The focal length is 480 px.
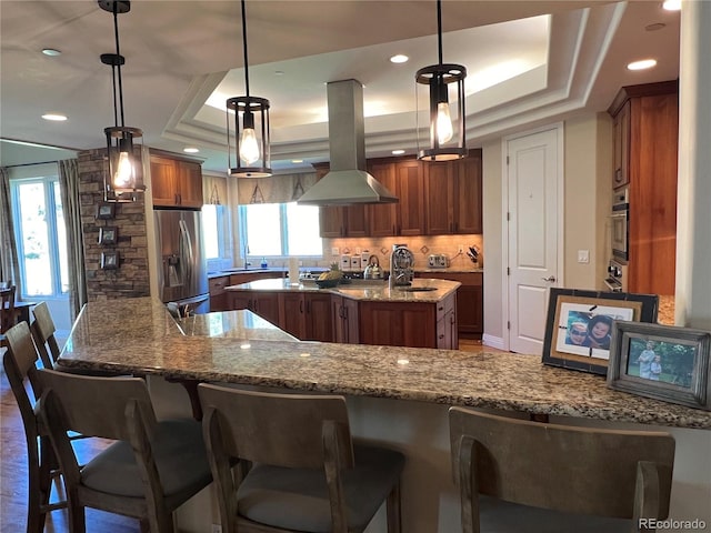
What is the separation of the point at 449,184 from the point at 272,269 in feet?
10.6

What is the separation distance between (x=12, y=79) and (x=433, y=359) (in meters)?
3.05

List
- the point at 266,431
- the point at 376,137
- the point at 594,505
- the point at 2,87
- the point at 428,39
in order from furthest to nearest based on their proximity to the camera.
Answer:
the point at 376,137 → the point at 428,39 → the point at 2,87 → the point at 266,431 → the point at 594,505

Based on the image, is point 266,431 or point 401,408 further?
point 401,408

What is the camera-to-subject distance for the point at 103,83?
3105 millimetres

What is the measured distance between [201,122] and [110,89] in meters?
1.88

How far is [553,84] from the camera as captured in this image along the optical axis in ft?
13.4

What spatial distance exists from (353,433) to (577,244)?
3.95 m

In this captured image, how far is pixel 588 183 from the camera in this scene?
473cm

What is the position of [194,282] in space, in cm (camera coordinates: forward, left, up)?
(609, 203, -20)

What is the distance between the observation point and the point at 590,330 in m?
1.40

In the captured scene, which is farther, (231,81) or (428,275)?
(428,275)

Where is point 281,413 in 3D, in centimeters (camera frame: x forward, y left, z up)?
(115, 18, -35)

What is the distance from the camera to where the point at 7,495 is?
270cm

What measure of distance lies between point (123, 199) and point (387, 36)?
1559 mm

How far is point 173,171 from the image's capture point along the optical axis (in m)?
5.88

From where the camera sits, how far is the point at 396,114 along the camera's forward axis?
19.4ft

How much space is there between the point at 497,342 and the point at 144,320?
4503mm

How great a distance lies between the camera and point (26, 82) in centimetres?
299

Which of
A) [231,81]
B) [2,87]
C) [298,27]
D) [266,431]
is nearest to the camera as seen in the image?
[266,431]

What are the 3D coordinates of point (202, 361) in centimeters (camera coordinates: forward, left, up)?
(165, 53, -33)

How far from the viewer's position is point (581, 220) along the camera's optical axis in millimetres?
4809
